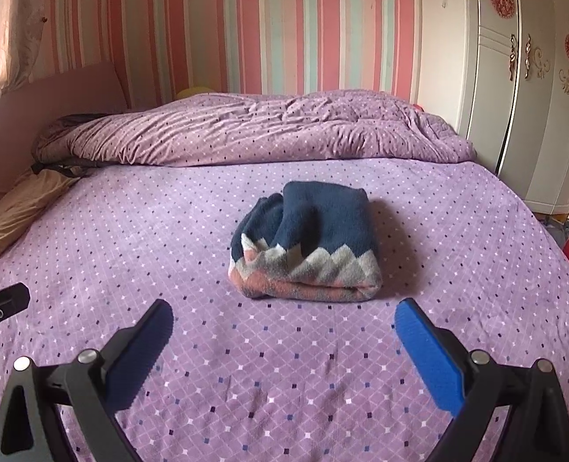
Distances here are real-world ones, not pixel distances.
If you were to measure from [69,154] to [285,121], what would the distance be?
3.409 feet

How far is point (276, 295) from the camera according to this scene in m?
0.464

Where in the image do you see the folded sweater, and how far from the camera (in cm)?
(308,247), 47.2 cm

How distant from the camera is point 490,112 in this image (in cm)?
107.2

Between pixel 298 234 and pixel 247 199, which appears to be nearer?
pixel 298 234

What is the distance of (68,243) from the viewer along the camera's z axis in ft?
1.966

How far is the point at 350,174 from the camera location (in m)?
0.876

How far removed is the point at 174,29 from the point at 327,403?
212.3 centimetres

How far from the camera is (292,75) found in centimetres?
161.0

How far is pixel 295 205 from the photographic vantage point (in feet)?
1.800

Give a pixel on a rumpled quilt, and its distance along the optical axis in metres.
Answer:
(247, 129), 0.959 metres

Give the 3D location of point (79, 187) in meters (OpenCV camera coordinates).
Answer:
(-0.859, -0.173, 0.889)

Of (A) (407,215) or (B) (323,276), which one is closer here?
(B) (323,276)

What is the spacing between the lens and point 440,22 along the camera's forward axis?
1.038 meters

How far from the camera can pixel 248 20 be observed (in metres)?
1.377

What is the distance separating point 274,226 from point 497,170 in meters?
1.566

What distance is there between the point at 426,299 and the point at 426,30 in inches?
69.70

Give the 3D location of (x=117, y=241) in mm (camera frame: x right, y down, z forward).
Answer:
(-431, 31, 611)

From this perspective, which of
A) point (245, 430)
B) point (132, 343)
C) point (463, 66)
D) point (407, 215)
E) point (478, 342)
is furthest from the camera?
point (463, 66)
